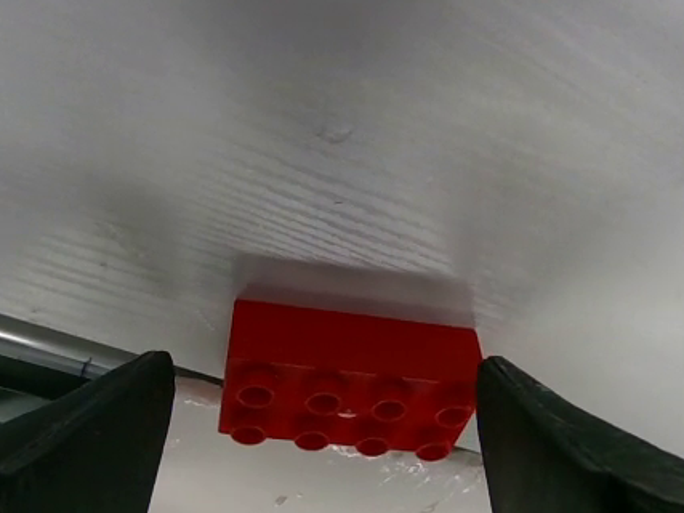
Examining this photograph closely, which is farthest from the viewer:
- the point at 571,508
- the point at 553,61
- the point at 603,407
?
the point at 603,407

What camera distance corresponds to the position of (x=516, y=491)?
0.11m

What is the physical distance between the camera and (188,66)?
0.376 ft

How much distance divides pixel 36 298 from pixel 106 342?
0.068 ft

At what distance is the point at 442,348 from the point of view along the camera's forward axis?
0.15 meters

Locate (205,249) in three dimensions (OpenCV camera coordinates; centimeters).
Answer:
(-3.1, -0.1, 14.2)

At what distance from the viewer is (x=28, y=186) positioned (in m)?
0.13

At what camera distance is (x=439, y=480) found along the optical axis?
0.21 meters

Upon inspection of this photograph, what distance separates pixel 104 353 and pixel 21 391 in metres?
0.03

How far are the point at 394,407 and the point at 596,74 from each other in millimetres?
85

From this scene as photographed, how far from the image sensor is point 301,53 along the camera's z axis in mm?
114

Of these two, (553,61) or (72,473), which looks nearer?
(72,473)

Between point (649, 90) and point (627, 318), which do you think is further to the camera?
point (627, 318)

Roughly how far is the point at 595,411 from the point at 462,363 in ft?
0.21

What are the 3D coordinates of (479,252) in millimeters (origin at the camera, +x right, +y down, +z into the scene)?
(32, -1, 146)

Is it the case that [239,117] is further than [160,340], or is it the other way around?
[160,340]

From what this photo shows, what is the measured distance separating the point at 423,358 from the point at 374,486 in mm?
82

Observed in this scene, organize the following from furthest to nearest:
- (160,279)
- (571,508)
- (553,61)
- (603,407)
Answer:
(603,407) → (160,279) → (553,61) → (571,508)

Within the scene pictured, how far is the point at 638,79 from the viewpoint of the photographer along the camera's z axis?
120 millimetres

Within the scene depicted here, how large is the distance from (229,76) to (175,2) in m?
0.01

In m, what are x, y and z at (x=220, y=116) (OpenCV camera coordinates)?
(-0.023, -0.027, 0.121)

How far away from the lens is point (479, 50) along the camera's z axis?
4.53 inches

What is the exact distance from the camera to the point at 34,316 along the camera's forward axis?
0.15 meters
